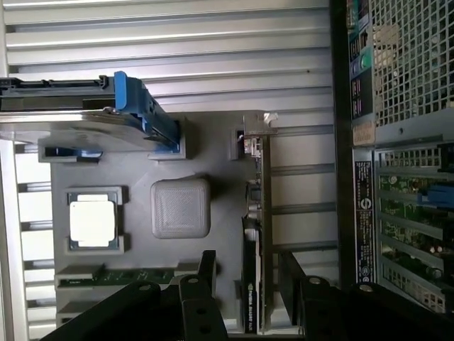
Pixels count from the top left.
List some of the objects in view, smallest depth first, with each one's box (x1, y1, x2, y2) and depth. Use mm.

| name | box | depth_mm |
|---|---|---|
| green RAM stick | [59, 269, 174, 288] | 263 |
| gray plastic tray | [51, 112, 255, 318] | 277 |

